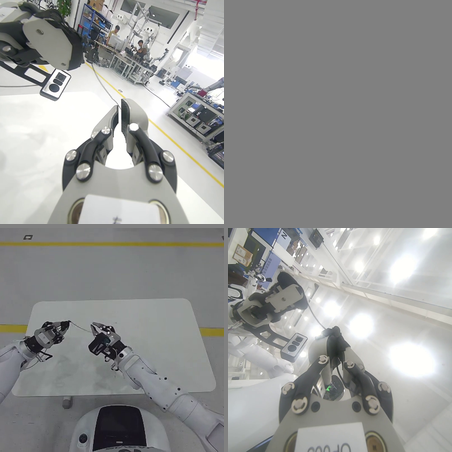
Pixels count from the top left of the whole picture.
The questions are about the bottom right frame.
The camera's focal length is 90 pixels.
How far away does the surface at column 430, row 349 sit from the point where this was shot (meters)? 1.95
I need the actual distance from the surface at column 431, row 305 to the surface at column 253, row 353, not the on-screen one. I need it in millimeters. 2514
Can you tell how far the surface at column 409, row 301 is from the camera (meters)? 1.93
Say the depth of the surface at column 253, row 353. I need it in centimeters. 44
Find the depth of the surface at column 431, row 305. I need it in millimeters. 1729
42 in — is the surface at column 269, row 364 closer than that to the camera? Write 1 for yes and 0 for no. 1
